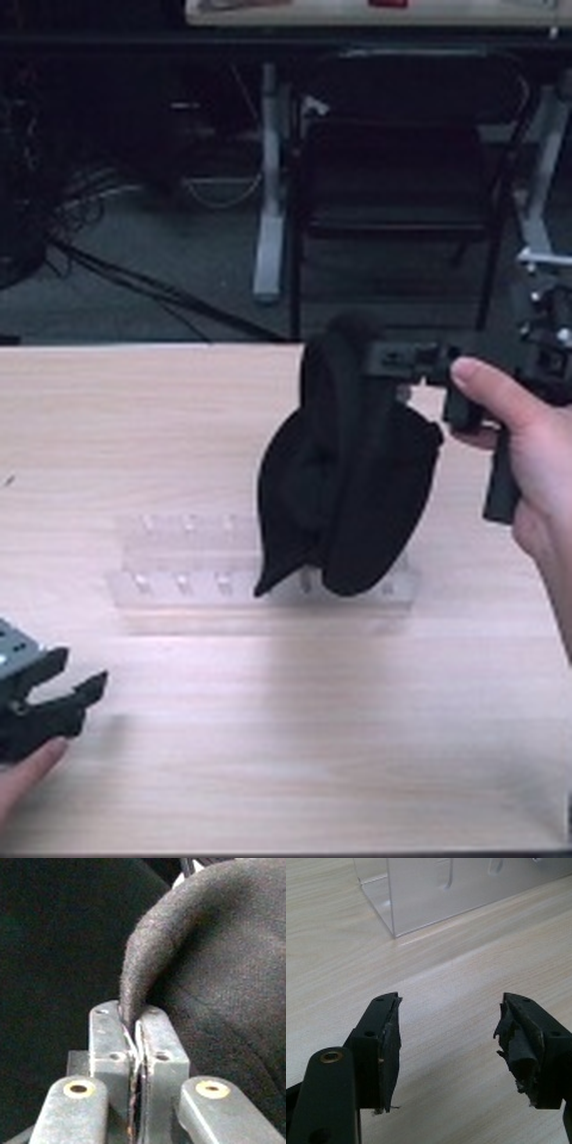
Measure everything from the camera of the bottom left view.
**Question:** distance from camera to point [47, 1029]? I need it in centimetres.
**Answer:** Roughly 128.7 centimetres.

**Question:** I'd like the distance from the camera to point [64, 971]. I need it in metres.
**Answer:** The depth is 1.314 metres.

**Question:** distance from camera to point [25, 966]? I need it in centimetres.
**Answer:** Approximately 123.2 centimetres.

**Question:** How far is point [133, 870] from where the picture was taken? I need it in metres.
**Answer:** 1.462 metres or so.

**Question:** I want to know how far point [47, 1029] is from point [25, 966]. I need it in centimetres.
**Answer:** Approximately 24.1 centimetres.

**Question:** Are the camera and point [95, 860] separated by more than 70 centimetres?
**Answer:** Yes.

